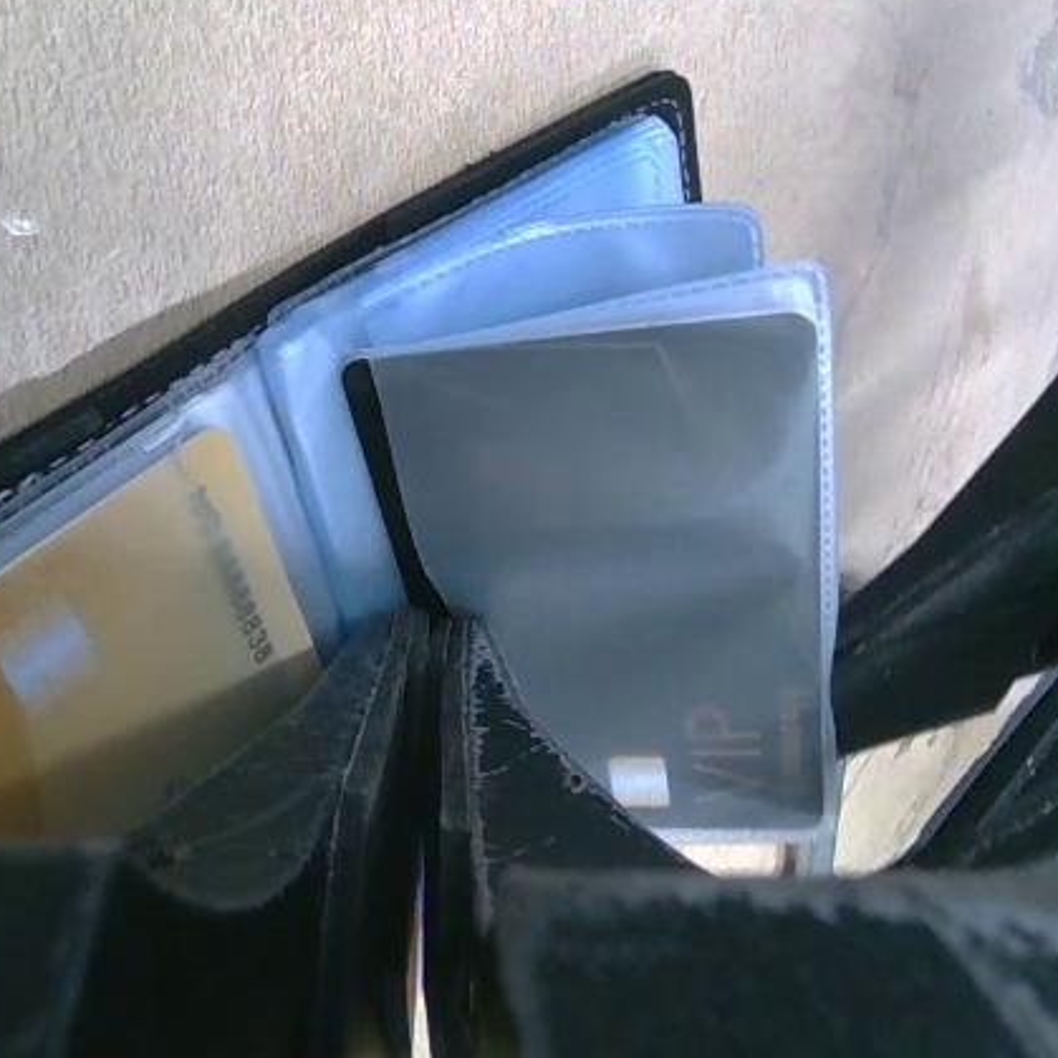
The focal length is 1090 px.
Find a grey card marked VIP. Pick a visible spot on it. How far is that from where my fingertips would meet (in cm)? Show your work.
Where the fingertips would meet: pixel (428, 640), depth ≈ 14.8 cm
Grey card marked VIP: pixel (612, 503), depth ≈ 13.0 cm
Forward = object depth - fingertip depth = 13.0 - 14.8 = -1.8 cm
Right of the fingertips ≈ 2.3 cm
Down from the fingertips ≈ -1.9 cm
Total distance = √(forward² + right² + down²) = √((-1.8)² + 2.3² + (-1.9)²) = 3.5 cm
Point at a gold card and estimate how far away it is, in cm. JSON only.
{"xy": [6, 680], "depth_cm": 10.5}
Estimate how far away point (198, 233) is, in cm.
11.7
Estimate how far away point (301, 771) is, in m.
0.089
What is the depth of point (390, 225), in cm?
13.4
